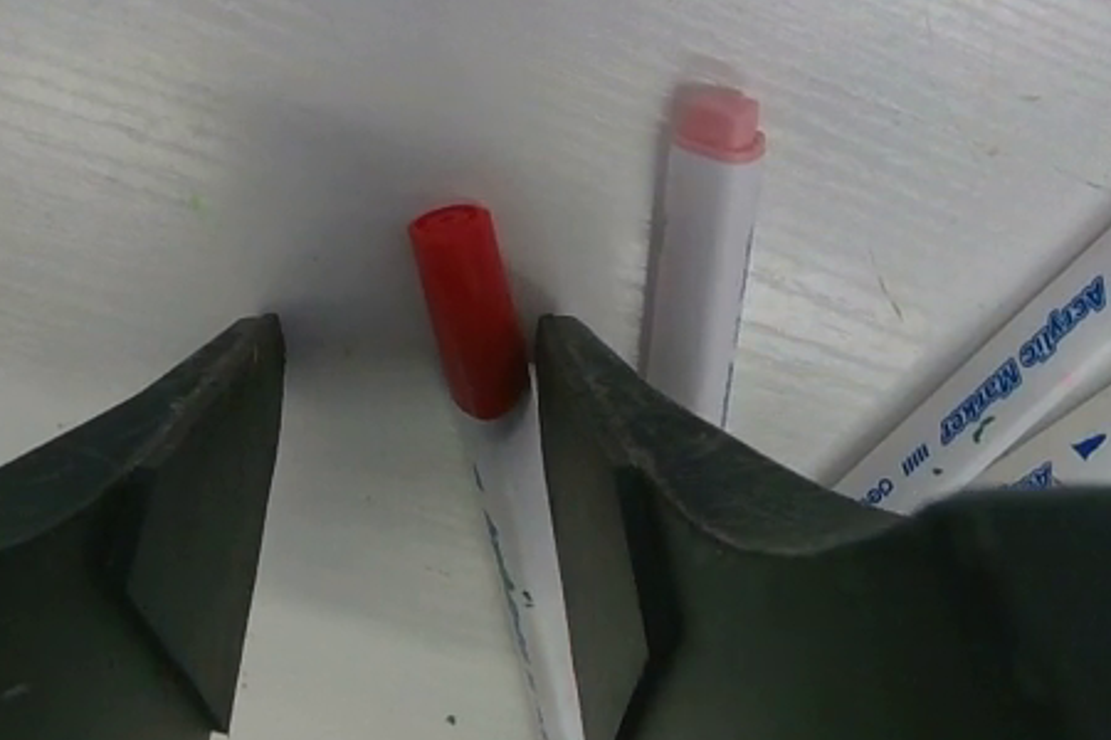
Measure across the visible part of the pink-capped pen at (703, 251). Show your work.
Real size ≈ 1.5 cm
Edges: (651, 245), (749, 257)
Apparent size = √((749 − 651)² + (257 − 245)²) = 99 px
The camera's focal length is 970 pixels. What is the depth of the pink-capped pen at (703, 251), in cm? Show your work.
Distance = focal length × real size ÷ apparent size = 970 × 1.5 ÷ 99 = 14.7 cm
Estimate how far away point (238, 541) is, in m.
0.119
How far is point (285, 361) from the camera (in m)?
0.151
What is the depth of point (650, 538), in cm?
7.3
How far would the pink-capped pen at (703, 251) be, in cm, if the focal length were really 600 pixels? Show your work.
Distance = focal length × real size ÷ apparent size = 600 × 1.5 ÷ 99 = 9.1 cm
